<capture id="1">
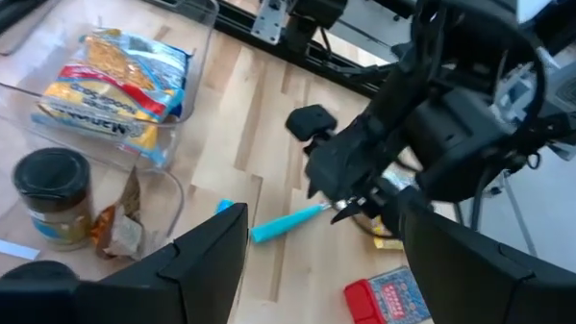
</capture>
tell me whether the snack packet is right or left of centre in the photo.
left

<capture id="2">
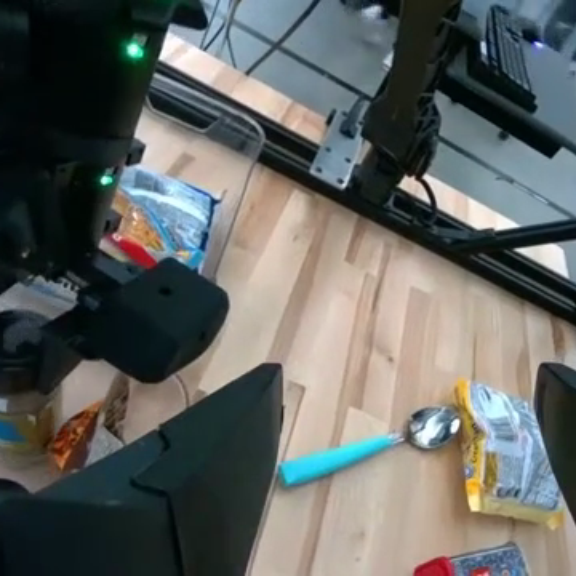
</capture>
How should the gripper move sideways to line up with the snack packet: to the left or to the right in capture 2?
right

